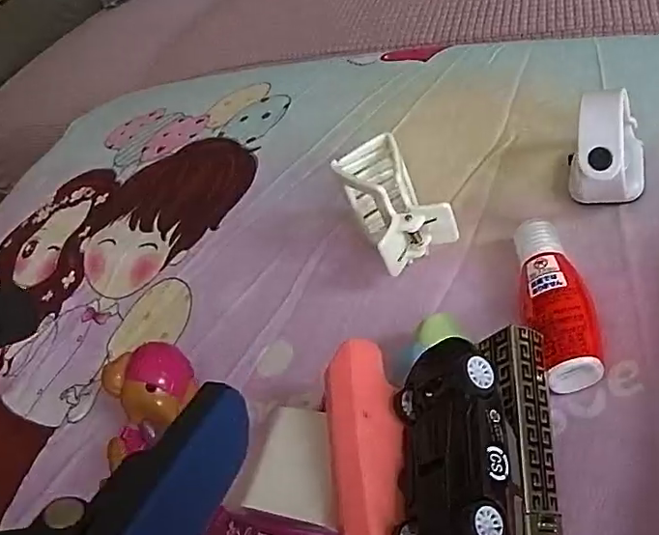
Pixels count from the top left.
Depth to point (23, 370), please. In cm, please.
35.8

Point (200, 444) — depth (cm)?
9.9

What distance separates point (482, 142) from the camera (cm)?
30.2

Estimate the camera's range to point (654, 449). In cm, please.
16.2

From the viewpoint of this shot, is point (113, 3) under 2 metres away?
yes

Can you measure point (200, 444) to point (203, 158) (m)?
0.349

